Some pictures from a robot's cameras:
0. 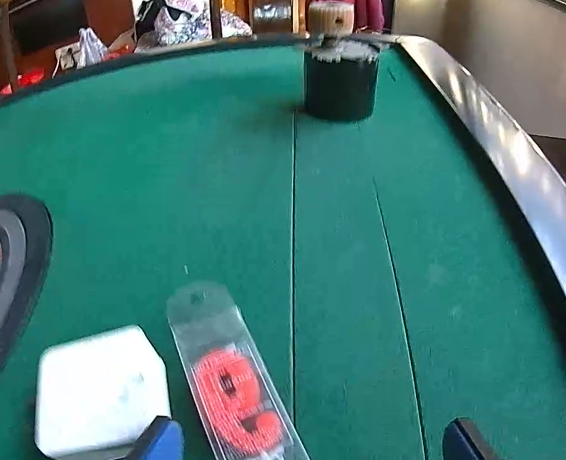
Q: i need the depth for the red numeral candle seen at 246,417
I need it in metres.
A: 0.123
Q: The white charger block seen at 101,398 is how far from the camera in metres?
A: 0.119
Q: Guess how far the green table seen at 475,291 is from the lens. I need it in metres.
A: 0.175
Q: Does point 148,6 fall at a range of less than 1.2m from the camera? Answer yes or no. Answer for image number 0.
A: no
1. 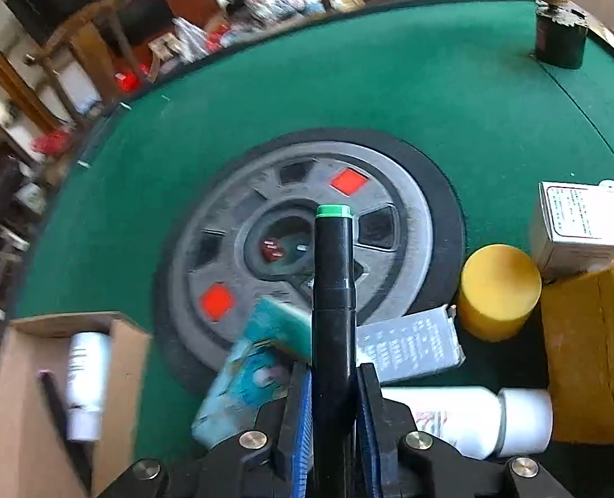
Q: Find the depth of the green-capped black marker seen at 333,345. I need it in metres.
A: 0.112
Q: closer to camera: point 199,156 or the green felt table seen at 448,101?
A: green felt table seen at 448,101
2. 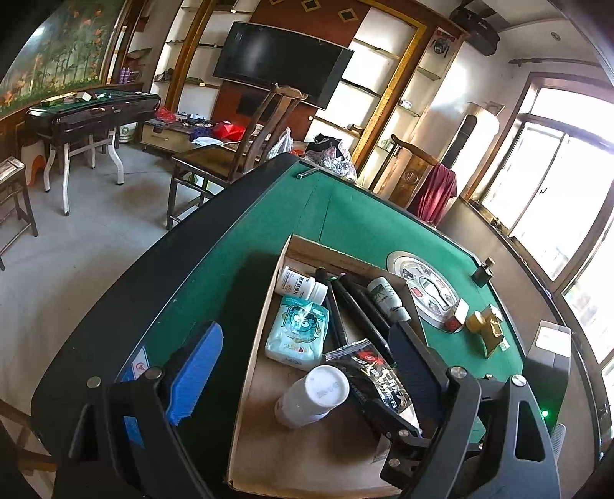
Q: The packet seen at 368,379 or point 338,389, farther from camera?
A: packet seen at 368,379
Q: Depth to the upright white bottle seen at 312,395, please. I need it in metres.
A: 0.125
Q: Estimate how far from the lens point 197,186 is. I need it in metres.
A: 1.208
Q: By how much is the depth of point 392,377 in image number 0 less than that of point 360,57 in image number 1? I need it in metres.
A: 0.213
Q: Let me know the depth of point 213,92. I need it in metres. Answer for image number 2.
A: 1.960
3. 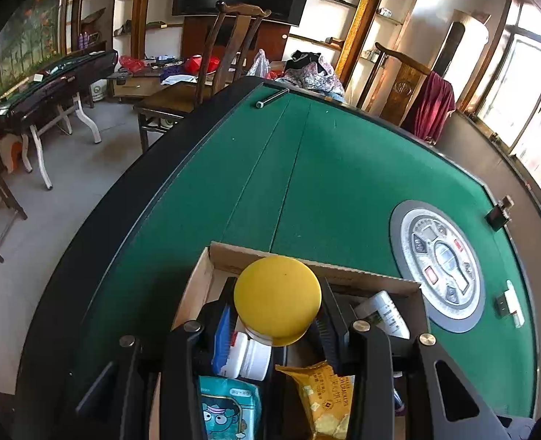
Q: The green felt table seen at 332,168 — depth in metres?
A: 0.329
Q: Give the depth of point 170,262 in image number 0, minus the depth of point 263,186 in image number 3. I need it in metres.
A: -0.073
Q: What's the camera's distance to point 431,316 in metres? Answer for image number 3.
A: 0.199
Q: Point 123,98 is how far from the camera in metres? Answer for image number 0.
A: 0.387
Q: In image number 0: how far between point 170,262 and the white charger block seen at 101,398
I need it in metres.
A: 0.091
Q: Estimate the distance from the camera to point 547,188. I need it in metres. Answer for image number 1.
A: 0.133
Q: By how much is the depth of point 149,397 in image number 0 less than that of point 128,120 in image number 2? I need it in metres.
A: 0.890
